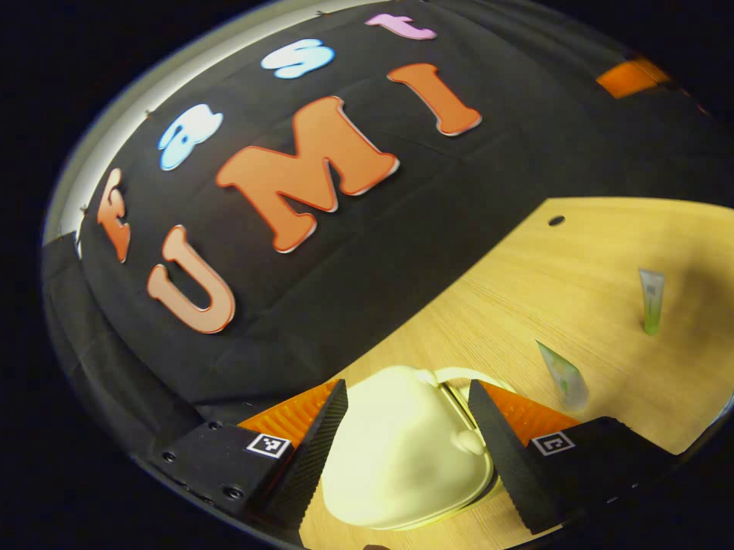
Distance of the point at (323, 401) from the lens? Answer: 0.111 meters from the camera.
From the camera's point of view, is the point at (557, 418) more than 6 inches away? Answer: No
